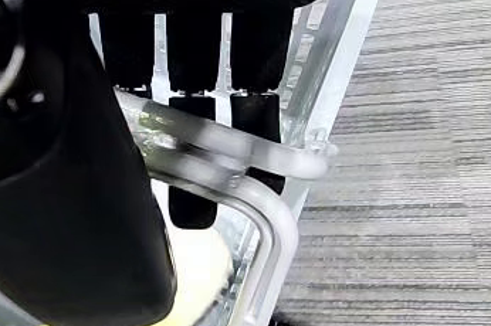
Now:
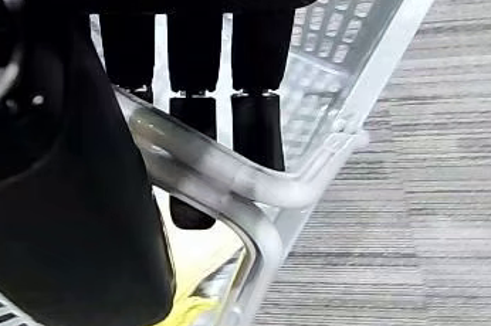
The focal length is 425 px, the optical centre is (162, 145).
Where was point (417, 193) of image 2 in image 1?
[466, 142]
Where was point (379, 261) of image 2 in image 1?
[425, 212]
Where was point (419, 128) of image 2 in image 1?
[468, 74]
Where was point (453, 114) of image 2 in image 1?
out of view
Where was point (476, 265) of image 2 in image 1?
out of view
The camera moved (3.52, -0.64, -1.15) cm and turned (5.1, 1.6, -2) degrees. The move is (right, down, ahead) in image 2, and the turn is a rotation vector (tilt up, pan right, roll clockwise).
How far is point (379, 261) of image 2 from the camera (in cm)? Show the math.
In image 1: (425, 212)
Lens distortion: small
With the camera's turn undone = (425, 212) rotated by (-5.1, -1.6, 2) degrees = (411, 259)
Shift in x = 411 − 379 = 32 px
Pixels from centre = 411 − 162 = 249 px
Depth = (focal length × move right − pixels from centre × move ahead) / shift = (425 × 3.52 − 249 × (-1.15)) / 32 = (1496 − (-286.35)) / 32 = 1782.35 / 32 = 55.7 cm
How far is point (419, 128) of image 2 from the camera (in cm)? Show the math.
In image 1: (468, 74)
Lens distortion: small
With the camera's turn undone = (468, 74) rotated by (-5.1, -1.6, 2) degrees = (449, 124)
Shift in x = 449 − 419 = 30 px
Pixels from centre = 449 − 162 = 287 px
Depth = (focal length × move right − pixels from centre × move ahead) / shift = (425 × 3.52 − 287 × (-1.15)) / 30 = (1496 − (-330.05)) / 30 = 1826.05 / 30 = 60.9 cm
